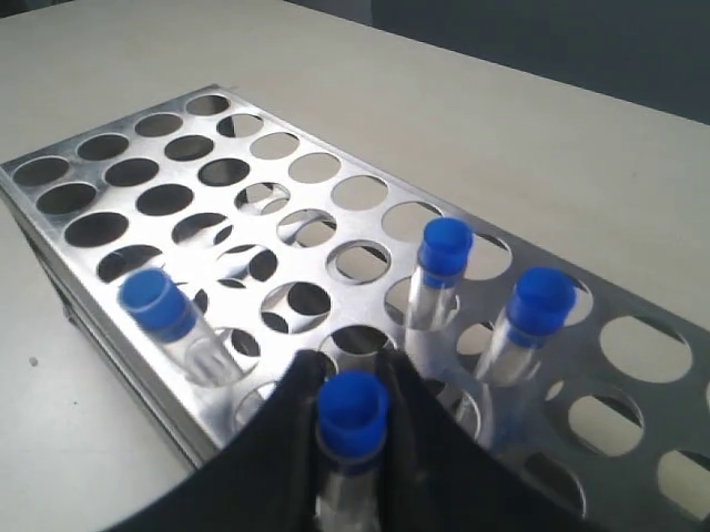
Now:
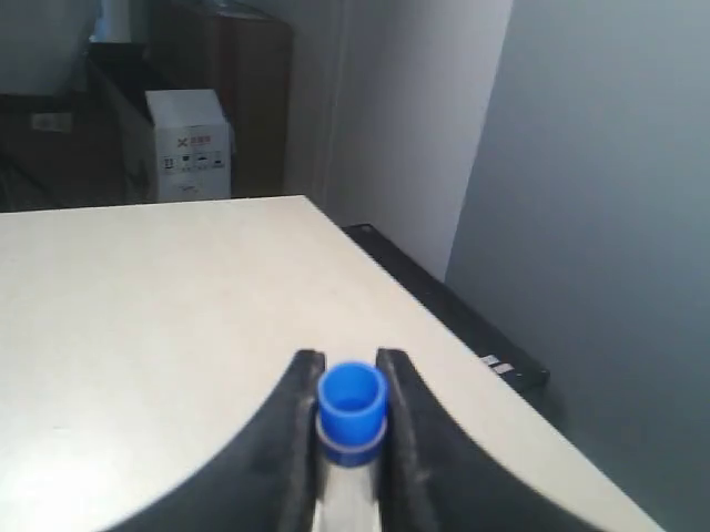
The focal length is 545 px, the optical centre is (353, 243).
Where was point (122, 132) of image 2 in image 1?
out of view
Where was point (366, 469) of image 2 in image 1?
moved
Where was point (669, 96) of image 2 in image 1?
out of view
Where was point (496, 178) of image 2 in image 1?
out of view
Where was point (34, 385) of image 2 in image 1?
out of view
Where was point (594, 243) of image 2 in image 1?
out of view
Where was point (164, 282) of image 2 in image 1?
[59, 59]
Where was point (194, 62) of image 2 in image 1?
out of view
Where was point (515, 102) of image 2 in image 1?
out of view
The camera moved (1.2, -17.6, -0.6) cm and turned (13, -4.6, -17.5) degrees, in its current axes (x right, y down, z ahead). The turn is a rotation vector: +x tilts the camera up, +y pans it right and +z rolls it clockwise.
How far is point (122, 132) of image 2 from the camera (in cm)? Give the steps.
Same point in image 1: out of view, so can't triangulate
Estimated depth ≈ 169.2 cm
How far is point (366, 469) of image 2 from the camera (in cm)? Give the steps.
Same point in image 1: it moved, so can't triangulate
Estimated depth ≈ 10.6 cm
